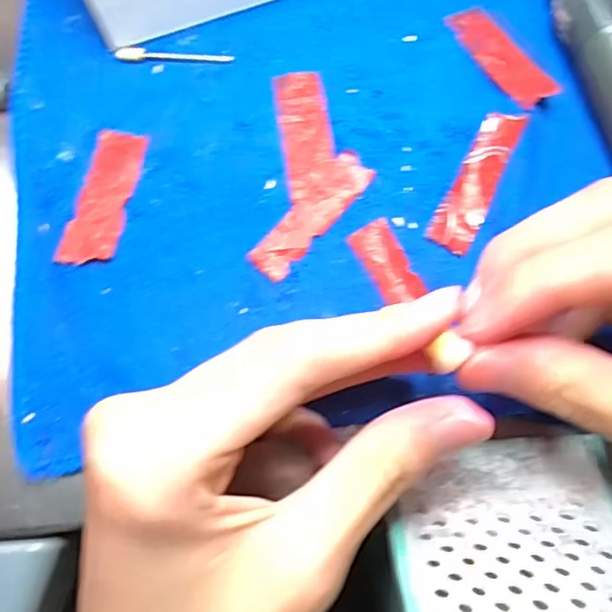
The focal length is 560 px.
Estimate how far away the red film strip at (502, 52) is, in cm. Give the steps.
Endpoints: (455, 13), (543, 100)
Actual size ≈ 5.1 cm
Apparent size = √((543 - 455)² + (100 - 13)²) = 124 px
Depth = focal length · actual size / apparent size = 560 · 5.1 / 124 = 23.0 cm
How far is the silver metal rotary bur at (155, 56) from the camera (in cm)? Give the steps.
Endpoints: (114, 55), (233, 56)
Actual size ≈ 5.1 cm
Apparent size = √((233 - 114)² + (56 - 55)²) = 119 px
Depth = focal length · actual size / apparent size = 560 · 5.1 / 119 = 24.0 cm
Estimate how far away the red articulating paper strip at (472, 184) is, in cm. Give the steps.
Endpoints: (513, 115), (444, 247)
Actual size ≈ 5.8 cm
Apparent size = √((513 - 444)² + (247 - 115)²) = 149 px
Depth = focal length · actual size / apparent size = 560 · 5.8 / 149 = 21.8 cm
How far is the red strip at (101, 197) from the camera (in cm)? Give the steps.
Endpoints: (129, 134), (80, 264)
Actual size ≈ 5.5 cm
Apparent size = √((129 - 80)² + (264 - 134)²) = 139 px
Depth = focal length · actual size / apparent size = 560 · 5.5 / 139 = 22.2 cm
